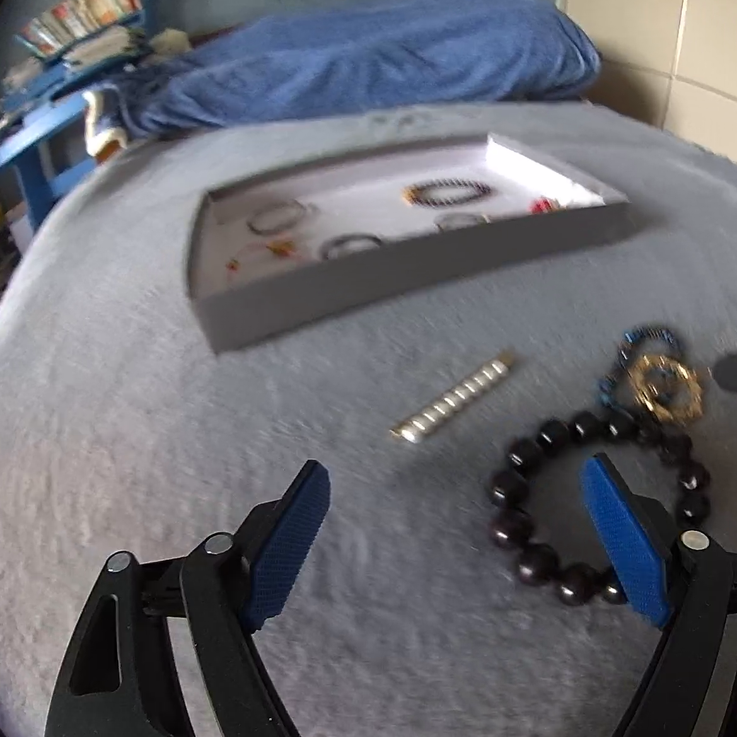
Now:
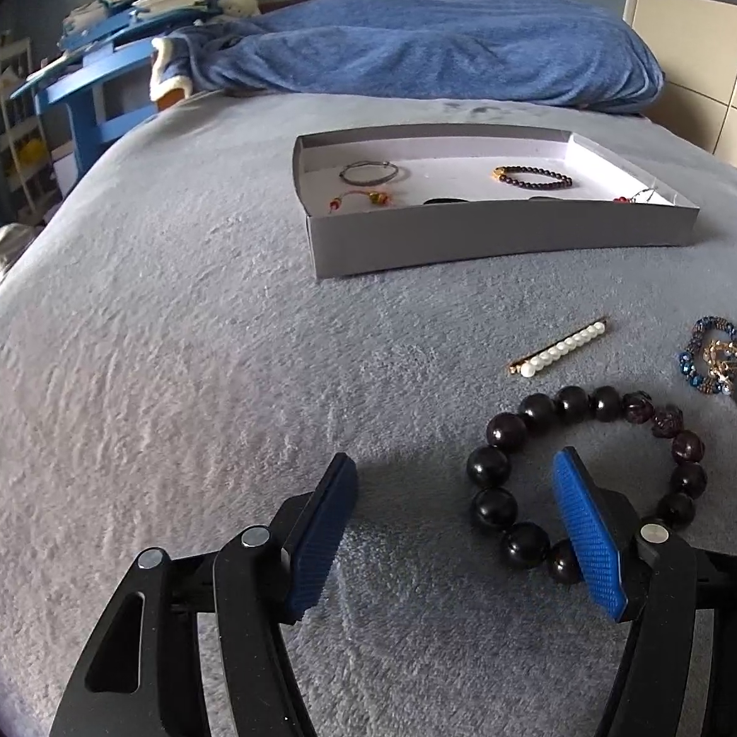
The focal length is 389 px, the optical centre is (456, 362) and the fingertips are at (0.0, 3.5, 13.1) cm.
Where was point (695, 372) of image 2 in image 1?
[616, 402]
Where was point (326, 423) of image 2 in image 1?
[221, 511]
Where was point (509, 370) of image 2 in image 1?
[392, 435]
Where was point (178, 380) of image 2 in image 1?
[107, 475]
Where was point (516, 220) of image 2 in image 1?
[413, 257]
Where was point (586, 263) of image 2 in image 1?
[494, 288]
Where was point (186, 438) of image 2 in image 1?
[116, 532]
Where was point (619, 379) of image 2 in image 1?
[527, 424]
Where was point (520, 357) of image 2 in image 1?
[403, 419]
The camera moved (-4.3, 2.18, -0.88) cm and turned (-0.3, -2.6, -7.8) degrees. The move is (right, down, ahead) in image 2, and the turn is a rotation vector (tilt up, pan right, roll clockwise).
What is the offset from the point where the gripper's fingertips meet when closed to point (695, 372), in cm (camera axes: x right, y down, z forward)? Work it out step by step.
In image 1: (616, 402)
Lens distortion: too large to triangulate
Estimated depth: about 16.6 cm
Right of the camera: about 11.8 cm
Down from the camera: about 0.5 cm
From the fingertips = (right, down, depth) - fingertips = (11.8, 0.5, 16.6) - (0.0, 3.5, 13.1) = (11.8, -3.0, 3.5) cm
If I closed now, would that point be between the fingertips? no
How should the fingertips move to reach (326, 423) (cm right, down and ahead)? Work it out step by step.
In image 1: (221, 511)
Lens distortion: too large to triangulate
Estimated depth: about 13.2 cm
Right of the camera: about -4.6 cm
Down from the camera: about 2.2 cm
From the fingertips = (right, down, depth) - fingertips = (-4.6, 2.2, 13.2) - (0.0, 3.5, 13.1) = (-4.6, -1.3, 0.1) cm
If I closed now, would that point be between the fingertips? maybe
